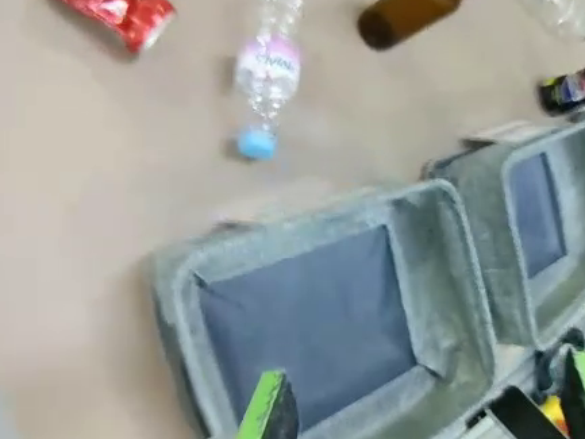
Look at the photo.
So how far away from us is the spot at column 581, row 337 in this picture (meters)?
0.847 meters.
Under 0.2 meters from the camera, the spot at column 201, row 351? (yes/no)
No.
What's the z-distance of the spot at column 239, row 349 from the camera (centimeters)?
40.2 centimeters.
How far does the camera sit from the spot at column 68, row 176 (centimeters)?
35.9 centimeters.
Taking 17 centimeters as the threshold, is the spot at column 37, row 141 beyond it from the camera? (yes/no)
Yes.
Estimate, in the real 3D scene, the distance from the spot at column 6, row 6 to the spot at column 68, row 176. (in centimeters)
16.6 centimeters.
